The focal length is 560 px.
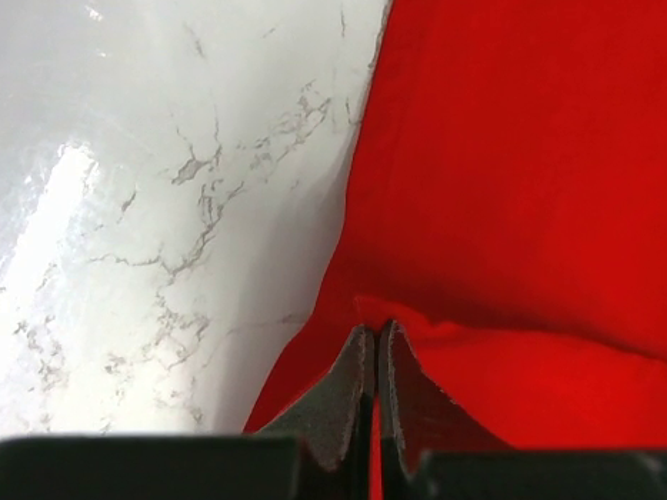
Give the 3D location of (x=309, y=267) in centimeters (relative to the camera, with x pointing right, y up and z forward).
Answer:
(-0.9, -0.7, 20.7)

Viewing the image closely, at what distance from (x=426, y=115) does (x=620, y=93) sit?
0.09 meters

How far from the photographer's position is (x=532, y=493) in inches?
1.20

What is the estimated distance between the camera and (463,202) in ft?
0.72

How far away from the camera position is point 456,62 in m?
0.21

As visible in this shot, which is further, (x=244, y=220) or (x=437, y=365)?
(x=437, y=365)

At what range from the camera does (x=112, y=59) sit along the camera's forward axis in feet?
0.59

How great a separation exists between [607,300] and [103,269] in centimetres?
20.9

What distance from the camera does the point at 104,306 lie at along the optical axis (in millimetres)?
190

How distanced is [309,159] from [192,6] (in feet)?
0.20

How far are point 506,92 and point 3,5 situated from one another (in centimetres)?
17.0

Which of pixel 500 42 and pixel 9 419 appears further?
pixel 500 42

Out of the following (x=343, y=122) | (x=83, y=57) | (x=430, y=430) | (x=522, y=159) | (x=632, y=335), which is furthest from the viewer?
(x=632, y=335)

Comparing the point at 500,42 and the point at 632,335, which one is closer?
the point at 500,42

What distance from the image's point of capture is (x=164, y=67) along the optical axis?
18.5cm

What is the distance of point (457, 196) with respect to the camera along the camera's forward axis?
0.22 meters

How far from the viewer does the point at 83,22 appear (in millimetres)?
177

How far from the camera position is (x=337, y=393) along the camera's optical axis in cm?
9.5

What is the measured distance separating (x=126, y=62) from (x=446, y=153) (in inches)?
4.52

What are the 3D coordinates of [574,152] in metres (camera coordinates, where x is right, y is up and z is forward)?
(0.103, 0.042, 0.231)

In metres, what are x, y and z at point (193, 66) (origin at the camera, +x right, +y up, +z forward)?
(-0.045, 0.059, 0.187)

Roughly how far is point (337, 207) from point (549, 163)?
9.3 cm

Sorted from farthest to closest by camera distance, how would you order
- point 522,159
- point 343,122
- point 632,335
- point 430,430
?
point 632,335, point 522,159, point 343,122, point 430,430
